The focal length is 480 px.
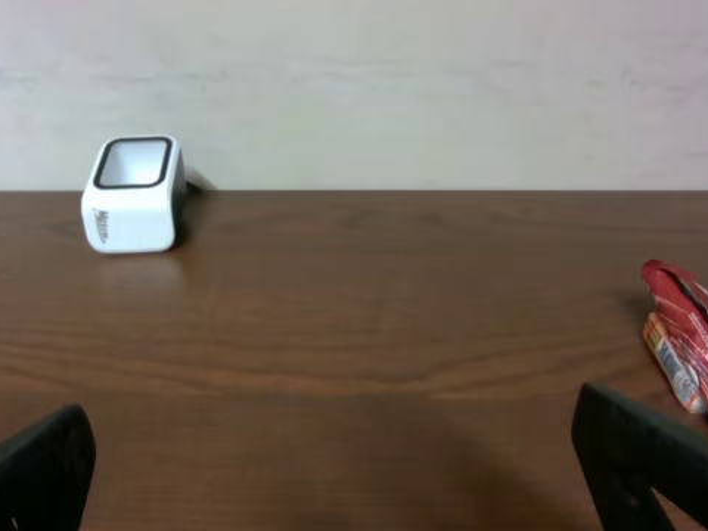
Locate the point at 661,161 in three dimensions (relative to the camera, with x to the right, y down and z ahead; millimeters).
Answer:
(368, -125, 599)

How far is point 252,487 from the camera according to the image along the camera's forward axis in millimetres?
261

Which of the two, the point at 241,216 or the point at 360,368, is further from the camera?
the point at 241,216

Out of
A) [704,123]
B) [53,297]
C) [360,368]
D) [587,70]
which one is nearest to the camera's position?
[360,368]

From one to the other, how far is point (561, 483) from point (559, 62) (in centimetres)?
44.5

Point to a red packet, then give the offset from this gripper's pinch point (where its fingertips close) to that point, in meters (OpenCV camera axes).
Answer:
[686, 347], offset (0.222, 0.019, 0.229)

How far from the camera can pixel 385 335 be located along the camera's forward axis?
0.375 m

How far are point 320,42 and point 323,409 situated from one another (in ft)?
1.296

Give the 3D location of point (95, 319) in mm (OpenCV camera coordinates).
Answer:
(-216, 45, 383)

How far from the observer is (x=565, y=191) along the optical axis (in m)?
0.619

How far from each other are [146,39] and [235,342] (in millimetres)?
369

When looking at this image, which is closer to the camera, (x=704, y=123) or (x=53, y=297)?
(x=53, y=297)

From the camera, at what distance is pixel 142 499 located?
25.2 centimetres

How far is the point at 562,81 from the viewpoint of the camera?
0.547m

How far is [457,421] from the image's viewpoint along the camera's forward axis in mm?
306

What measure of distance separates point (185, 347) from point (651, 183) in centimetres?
58.2

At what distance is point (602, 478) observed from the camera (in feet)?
0.297

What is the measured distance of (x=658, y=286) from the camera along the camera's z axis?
35.1cm
